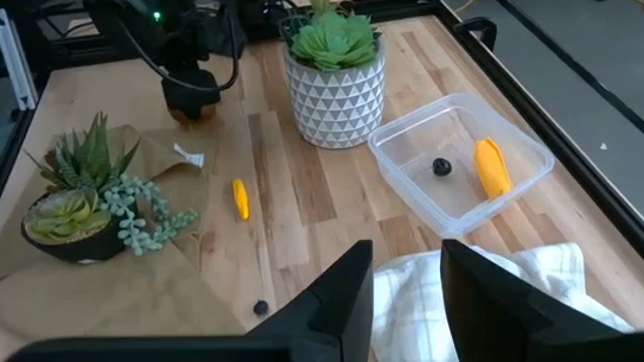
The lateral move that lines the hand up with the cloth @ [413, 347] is 0.022 m to the right.
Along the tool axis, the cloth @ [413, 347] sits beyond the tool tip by 0.164 m.
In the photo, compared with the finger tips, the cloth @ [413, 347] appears lower.
